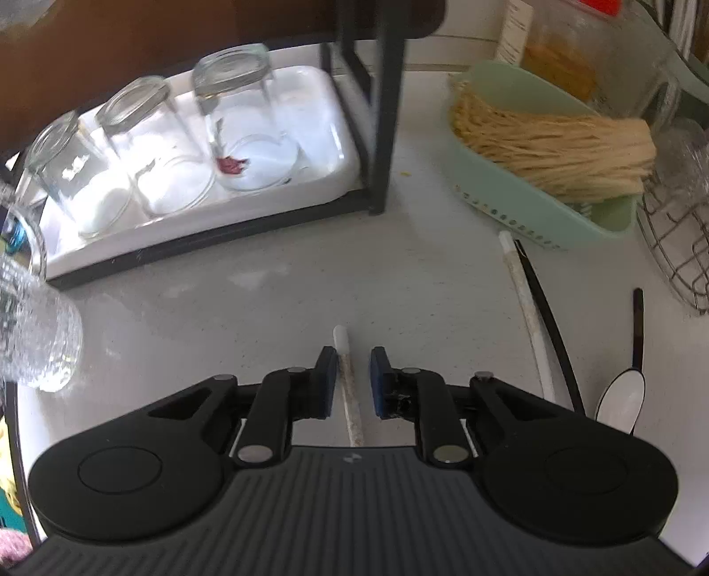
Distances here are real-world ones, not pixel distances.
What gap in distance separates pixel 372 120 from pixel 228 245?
0.119 m

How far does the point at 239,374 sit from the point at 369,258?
4.02 inches

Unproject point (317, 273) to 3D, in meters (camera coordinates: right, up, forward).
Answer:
(-0.022, 0.003, 0.197)

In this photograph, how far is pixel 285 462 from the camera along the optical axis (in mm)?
59

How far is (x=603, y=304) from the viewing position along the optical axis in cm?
19.2

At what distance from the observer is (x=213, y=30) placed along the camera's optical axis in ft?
0.482

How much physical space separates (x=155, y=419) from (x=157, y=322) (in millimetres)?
139

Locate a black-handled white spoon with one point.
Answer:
[621, 398]

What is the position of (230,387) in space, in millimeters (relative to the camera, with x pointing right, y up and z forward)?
(-34, -30, 83)

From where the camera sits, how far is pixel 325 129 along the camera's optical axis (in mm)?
225

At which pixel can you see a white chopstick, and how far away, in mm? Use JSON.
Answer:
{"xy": [348, 385], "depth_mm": 172}

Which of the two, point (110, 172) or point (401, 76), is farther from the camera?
point (110, 172)

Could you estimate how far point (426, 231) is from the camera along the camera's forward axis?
0.693 ft

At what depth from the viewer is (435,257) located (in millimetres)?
204

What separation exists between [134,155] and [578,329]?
1.042ft

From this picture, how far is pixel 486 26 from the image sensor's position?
243 millimetres

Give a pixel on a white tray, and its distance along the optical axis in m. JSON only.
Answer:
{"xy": [336, 177], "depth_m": 0.197}

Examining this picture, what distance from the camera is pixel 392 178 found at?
22.8 cm

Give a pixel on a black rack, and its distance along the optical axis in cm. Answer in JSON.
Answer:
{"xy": [380, 110], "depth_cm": 14.0}

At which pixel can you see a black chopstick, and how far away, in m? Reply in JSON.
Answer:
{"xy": [550, 319], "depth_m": 0.184}

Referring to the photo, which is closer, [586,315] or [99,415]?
[99,415]

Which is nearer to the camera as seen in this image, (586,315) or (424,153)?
(586,315)
